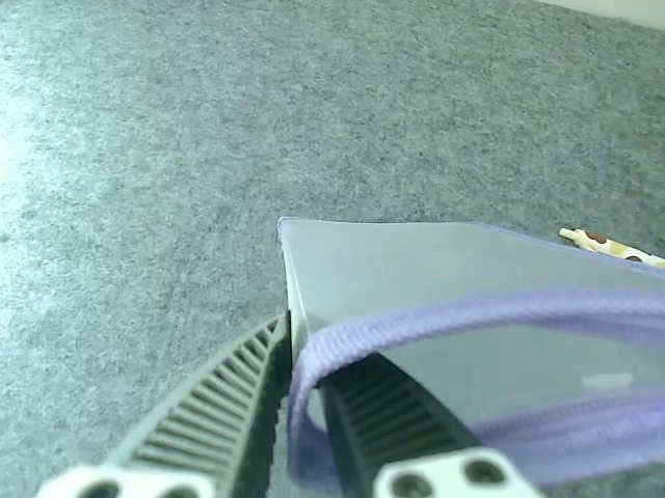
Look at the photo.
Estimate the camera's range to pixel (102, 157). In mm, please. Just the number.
265

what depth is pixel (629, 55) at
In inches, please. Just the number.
14.1

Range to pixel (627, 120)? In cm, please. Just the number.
34.1

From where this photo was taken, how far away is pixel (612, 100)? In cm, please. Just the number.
34.3

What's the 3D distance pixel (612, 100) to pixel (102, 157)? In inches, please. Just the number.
13.6

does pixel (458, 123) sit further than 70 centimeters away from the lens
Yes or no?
no

